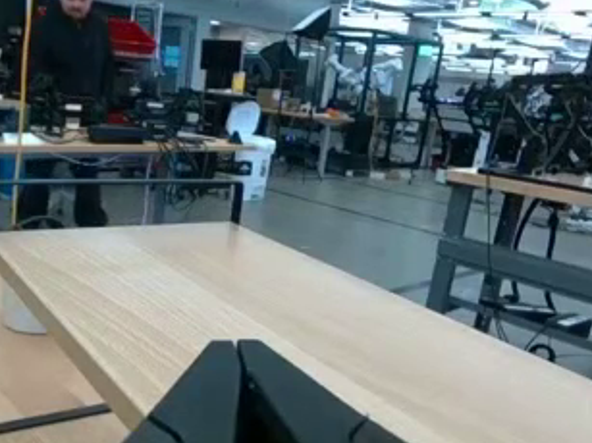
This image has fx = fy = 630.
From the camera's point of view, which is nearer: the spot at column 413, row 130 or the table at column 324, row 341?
the table at column 324, row 341
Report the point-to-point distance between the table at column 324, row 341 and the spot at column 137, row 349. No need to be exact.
9 cm
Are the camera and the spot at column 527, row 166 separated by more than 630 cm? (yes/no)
no
